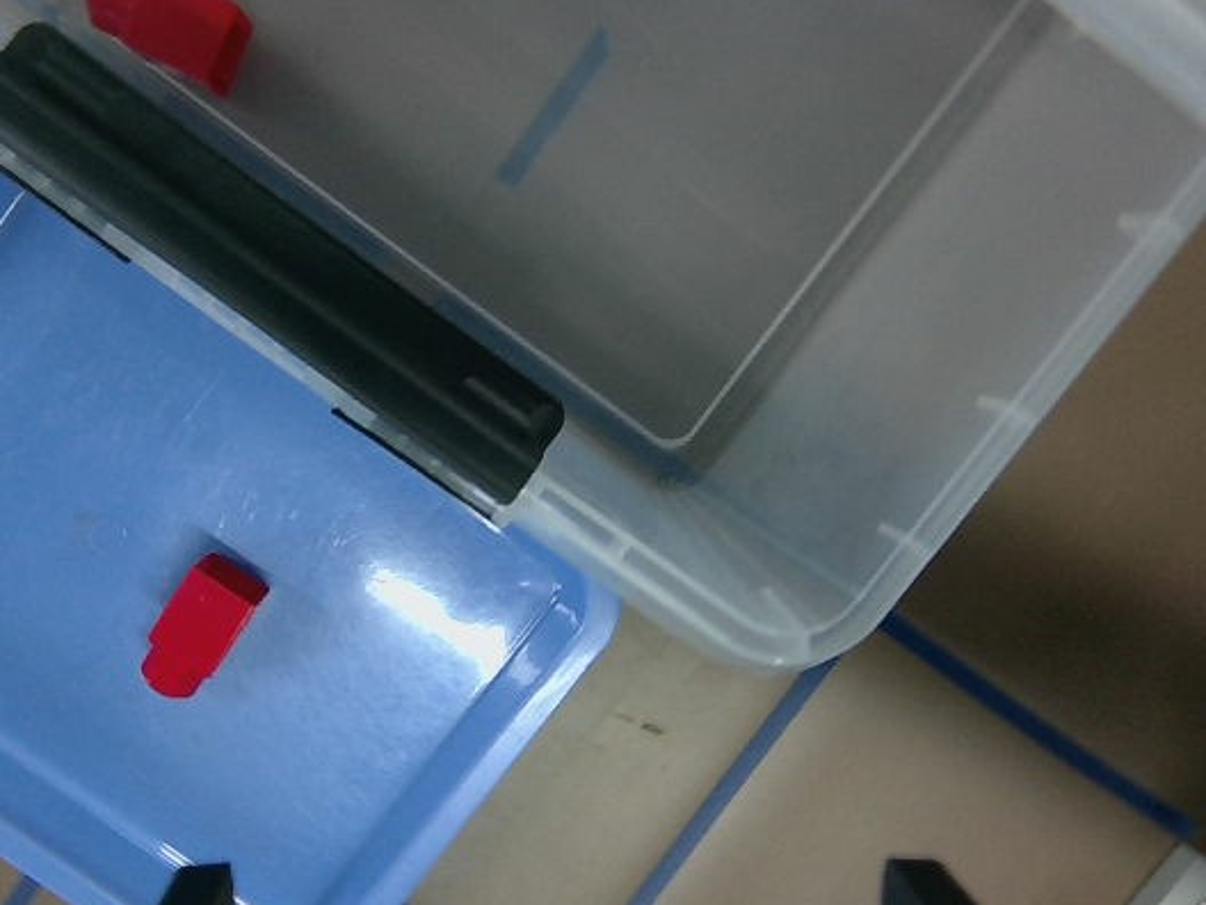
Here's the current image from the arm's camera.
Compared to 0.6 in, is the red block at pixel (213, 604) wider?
Yes
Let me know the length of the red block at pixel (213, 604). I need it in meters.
0.061
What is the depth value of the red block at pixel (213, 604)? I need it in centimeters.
44.1
